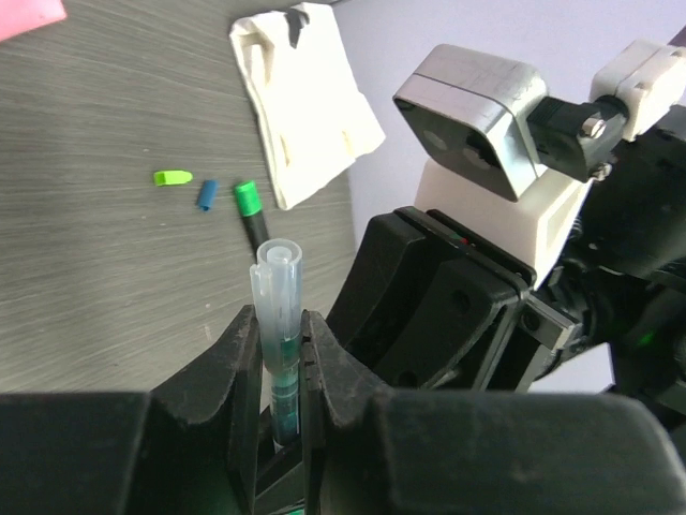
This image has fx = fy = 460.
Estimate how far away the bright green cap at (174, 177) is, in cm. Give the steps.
Real span ≈ 3.5 cm
Opposite edges: (154, 177), (192, 177)
Span in pixels = 192 - 154 = 38 px
Distance from the camera = focal length * real span / span in pixels = 460 * 3.5 / 38 = 42.4 cm
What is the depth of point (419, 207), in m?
0.192
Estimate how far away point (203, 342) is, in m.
0.438
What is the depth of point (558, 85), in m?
0.624
